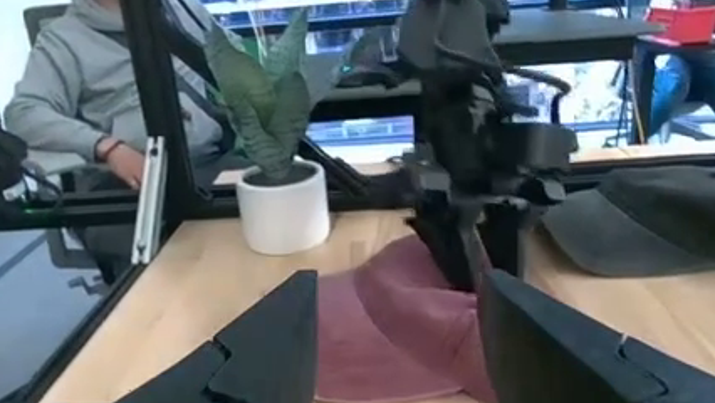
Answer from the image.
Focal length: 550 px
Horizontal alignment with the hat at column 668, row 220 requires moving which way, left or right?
Right
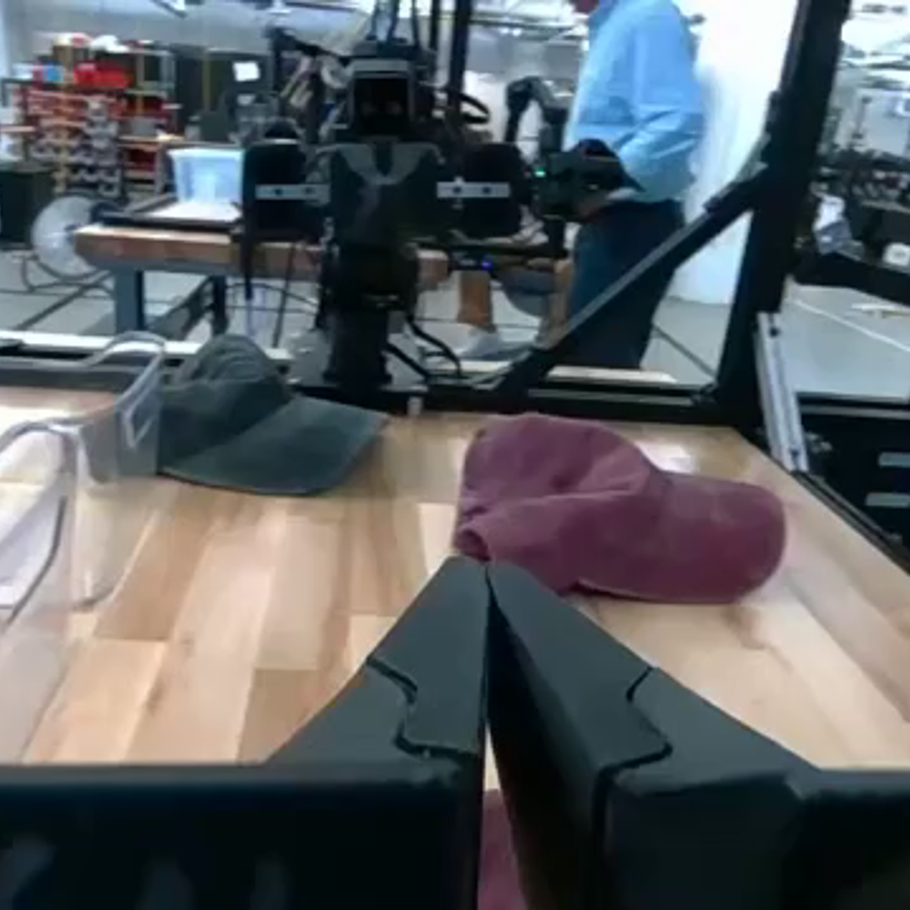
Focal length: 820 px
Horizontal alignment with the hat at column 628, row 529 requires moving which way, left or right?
Right
